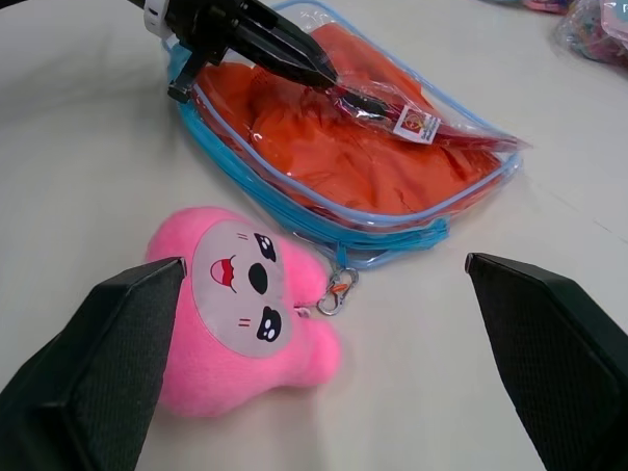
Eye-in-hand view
Judging from the image, how far is the spot at (325, 428) from the folded orange cloth seen at (328, 150)? Answer in a sentence.

It comes to 0.157 metres.

Estimate depth: the folded orange cloth seen at (328, 150). Answer in a sentence.

Its depth is about 0.256 metres.

How far does the camera sit from the spot at (286, 335)? Tell me briefly.

0.162 metres or so.

Report the point-to-point distance between the spot at (290, 172) and the spot at (463, 158). Tell me briefly.

About 0.122 metres, straight-line.

Measure the spot at (398, 401) to the spot at (286, 335), straight line. Tell me briefly.

Around 0.074 metres, point to point.

Q: distance between the spot at (335, 399) and the spot at (539, 279)? Tell me briefly.

0.139 metres or so.

Of the spot at (335, 399) and the spot at (539, 279), which one is farther from the camera? Answer in a sentence.

The more distant is the spot at (335, 399).

Guess how far the spot at (463, 158) is from the lens. Answer in a sentence.

The depth is 0.278 metres.

